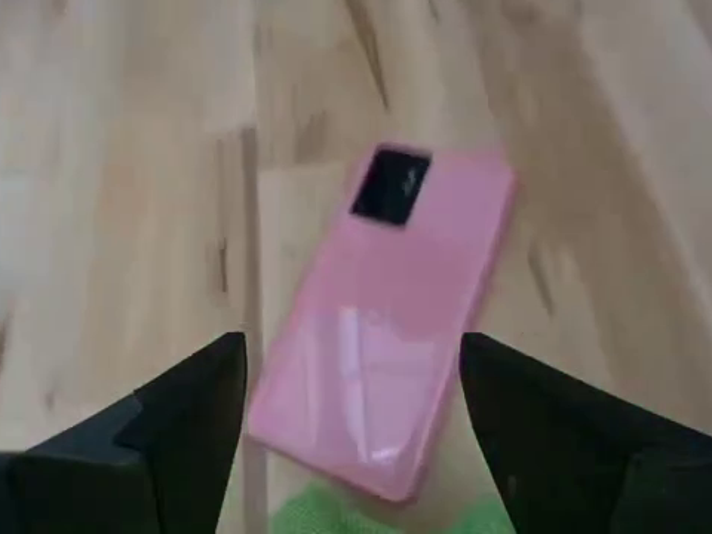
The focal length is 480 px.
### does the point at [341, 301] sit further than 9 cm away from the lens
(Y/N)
Y

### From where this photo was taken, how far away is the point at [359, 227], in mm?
204 mm

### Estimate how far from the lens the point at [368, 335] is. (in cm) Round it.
18 cm

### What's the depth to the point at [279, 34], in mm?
264 mm

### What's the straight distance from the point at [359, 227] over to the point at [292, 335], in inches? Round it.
2 in

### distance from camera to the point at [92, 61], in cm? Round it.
28 cm

